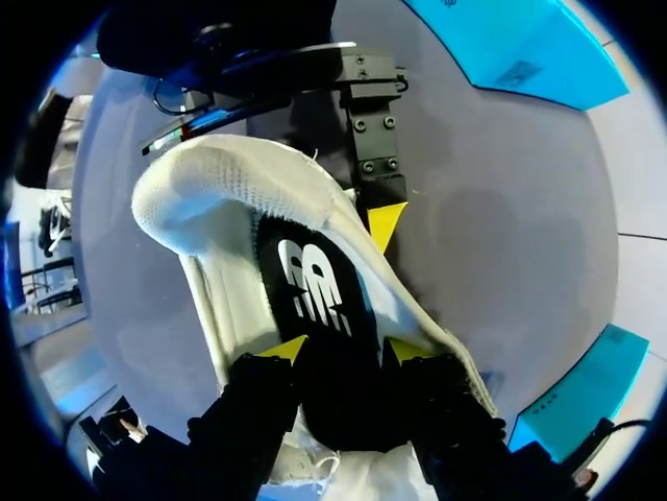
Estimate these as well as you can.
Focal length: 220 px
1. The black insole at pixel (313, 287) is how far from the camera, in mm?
About 108 mm.
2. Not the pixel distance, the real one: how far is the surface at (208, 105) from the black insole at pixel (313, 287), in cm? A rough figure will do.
About 10 cm.
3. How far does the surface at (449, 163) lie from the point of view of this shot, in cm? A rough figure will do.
About 15 cm.
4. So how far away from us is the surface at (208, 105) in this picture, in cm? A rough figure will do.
About 6 cm.
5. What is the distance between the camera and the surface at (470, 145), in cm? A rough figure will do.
About 14 cm.
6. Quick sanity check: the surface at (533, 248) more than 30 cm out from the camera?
No.
